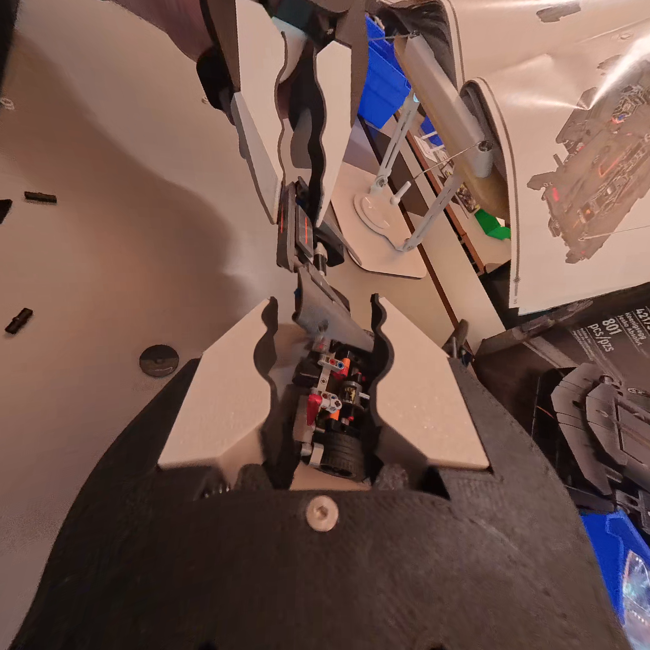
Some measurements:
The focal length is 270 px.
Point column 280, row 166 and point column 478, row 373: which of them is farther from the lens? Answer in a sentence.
Of point column 280, row 166 and point column 478, row 373, the camera is farther from point column 478, row 373.

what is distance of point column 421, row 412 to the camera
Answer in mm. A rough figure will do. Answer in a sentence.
In camera coordinates, point column 421, row 412 has a depth of 73 millimeters.

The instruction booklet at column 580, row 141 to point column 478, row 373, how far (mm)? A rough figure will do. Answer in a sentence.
The direct distance between the instruction booklet at column 580, row 141 and point column 478, row 373 works out to 294 millimeters.

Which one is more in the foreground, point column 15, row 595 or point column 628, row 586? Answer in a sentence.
Measured from the camera, the closer of point column 15, row 595 and point column 628, row 586 is point column 15, row 595.

